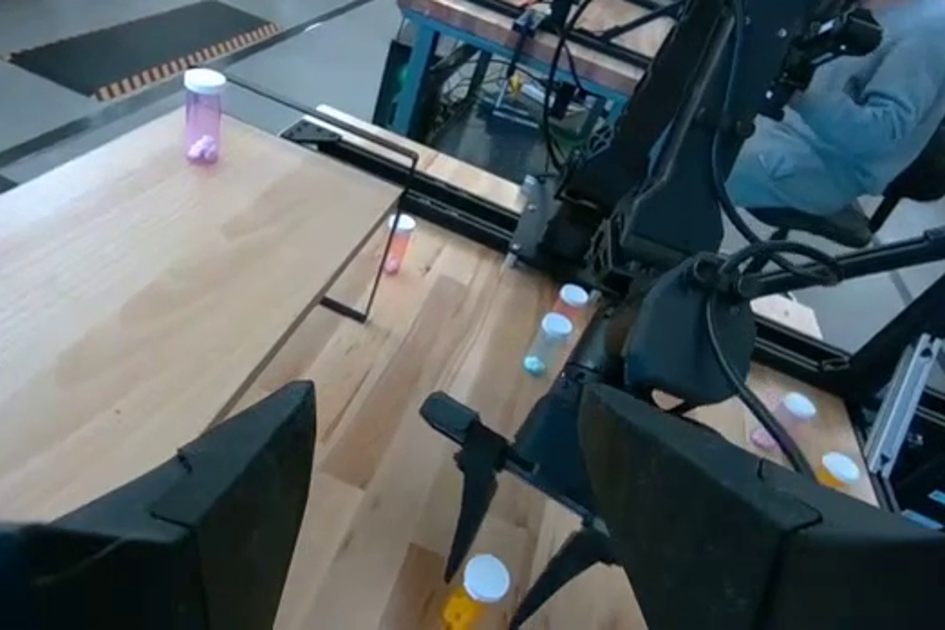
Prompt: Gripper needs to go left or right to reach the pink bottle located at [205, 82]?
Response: left

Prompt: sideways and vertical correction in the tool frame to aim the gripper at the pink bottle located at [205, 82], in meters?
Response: left by 0.150m, up by 0.066m

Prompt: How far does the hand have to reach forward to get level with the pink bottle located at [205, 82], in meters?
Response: 0.332m

